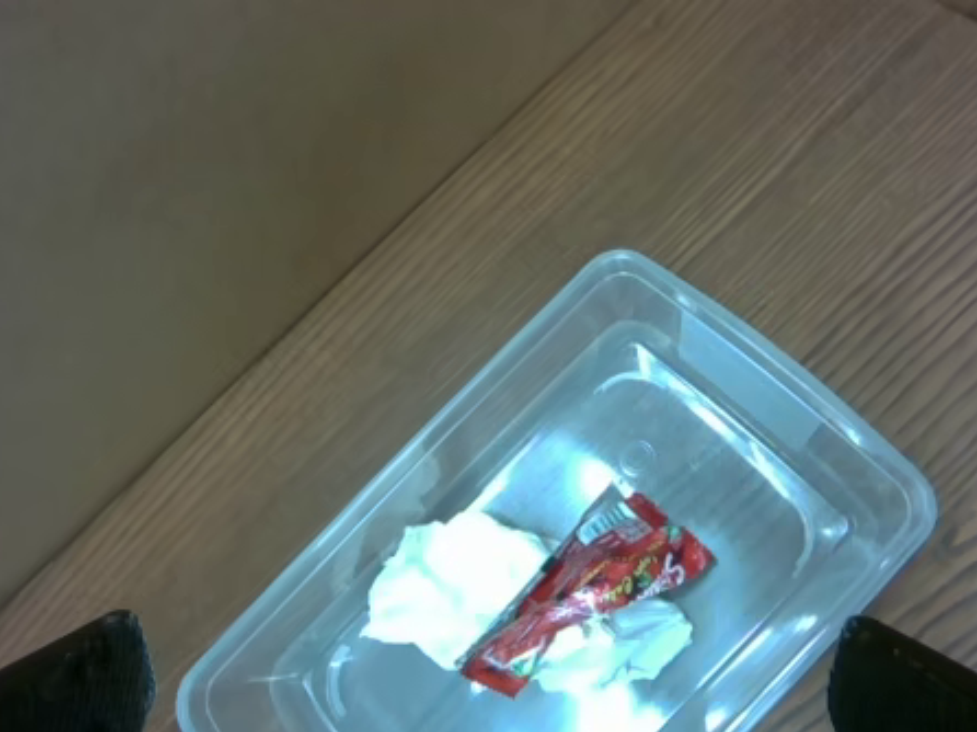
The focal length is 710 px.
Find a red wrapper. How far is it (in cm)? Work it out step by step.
Location: (627, 557)
Edge pixels: (497, 689), (666, 520)
Size in pixels = sqrt((666 - 497)**2 + (689 - 520)**2) = 239 px
Real size ~ 12.2 cm
Distance from the camera = focal length * real size / size in pixels = 710 * 12.2 / 239 = 36.2 cm
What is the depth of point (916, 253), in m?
0.411
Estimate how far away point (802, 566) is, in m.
0.377
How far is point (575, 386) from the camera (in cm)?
43.2
